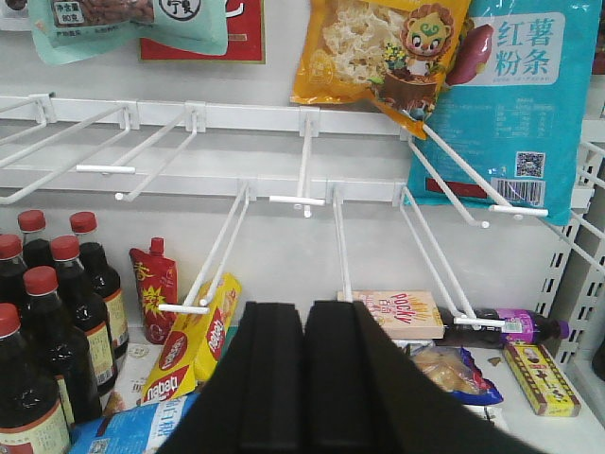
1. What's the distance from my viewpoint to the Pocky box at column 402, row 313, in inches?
It's about 27.7 in away.
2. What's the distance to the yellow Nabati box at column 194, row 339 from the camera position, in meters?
I'd estimate 0.612 m.
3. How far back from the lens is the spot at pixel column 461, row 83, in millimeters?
525 mm, roughly.
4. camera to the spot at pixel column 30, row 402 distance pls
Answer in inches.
Approximately 18.4 in.
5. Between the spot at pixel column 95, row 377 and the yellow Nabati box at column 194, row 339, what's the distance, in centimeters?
They're about 12.3 cm apart.
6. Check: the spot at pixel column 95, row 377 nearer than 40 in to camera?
Yep
